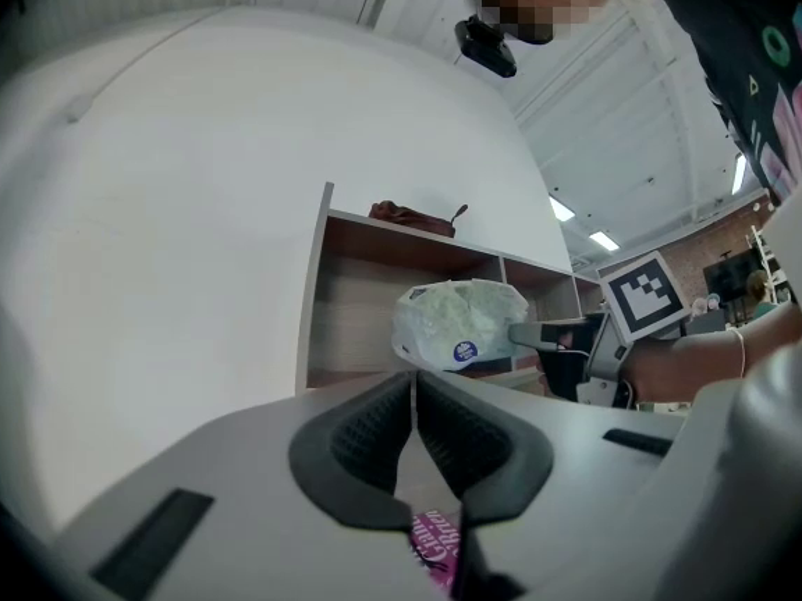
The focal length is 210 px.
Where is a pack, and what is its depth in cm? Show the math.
Location: (458, 322)
Edges: (456, 281), (464, 367)
Span in the image = √((464 - 456)² + (367 - 281)²) = 86 px
Real span ≈ 10.3 cm
Distance from the camera = focal length · real span / span in the image = 210 · 10.3 / 86 = 25.2 cm
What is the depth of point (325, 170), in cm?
42.8
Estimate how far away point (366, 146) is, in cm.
50.3
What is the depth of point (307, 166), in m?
0.41
